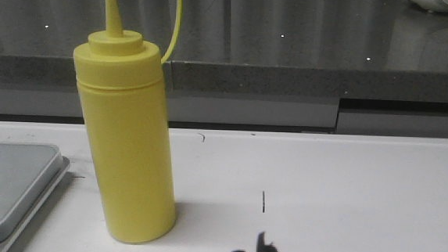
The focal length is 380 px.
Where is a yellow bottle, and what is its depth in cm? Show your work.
Pixel: (120, 84)
Endpoints: (86, 125), (166, 111)
Size in pixels = √((166 − 86)² + (125 − 111)²) = 81 px
Physical size ≈ 5.9 cm
Depth = focal length × physical size ÷ size in pixels = 380 × 5.9 ÷ 81 = 27.7 cm
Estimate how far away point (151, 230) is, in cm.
34.0
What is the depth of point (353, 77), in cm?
49.3
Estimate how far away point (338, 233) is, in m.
0.365
